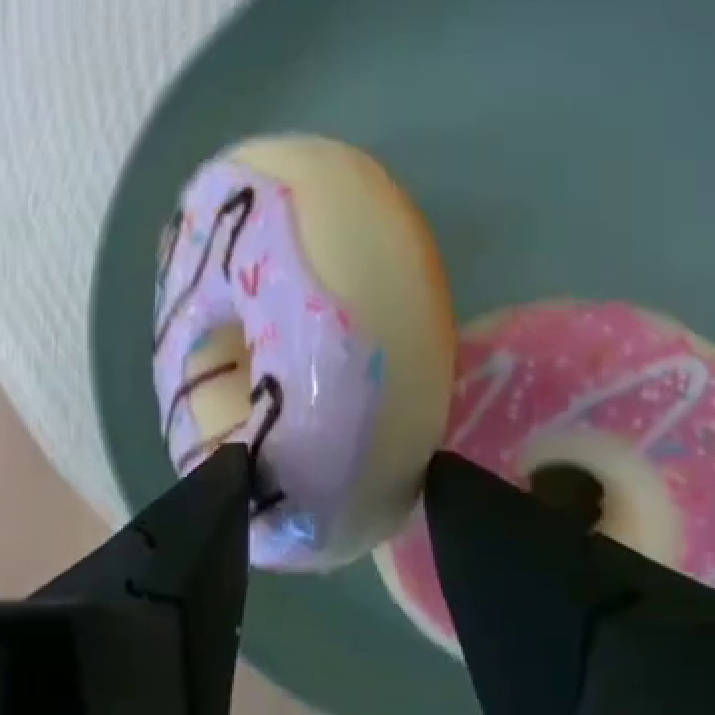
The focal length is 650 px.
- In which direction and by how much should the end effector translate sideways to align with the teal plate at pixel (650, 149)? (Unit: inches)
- Probably 2.7 inches to the right.
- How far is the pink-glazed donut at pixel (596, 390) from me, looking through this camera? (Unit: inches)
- 4.8 inches.
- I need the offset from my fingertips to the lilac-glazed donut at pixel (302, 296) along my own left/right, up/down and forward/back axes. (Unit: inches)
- Shift 0.3 inches to the left, 1.2 inches up and 0.0 inches forward.
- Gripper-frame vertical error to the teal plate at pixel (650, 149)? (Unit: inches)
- In the tool frame, the vertical correction needed to align with the teal plate at pixel (650, 149) is 2.0 inches up.
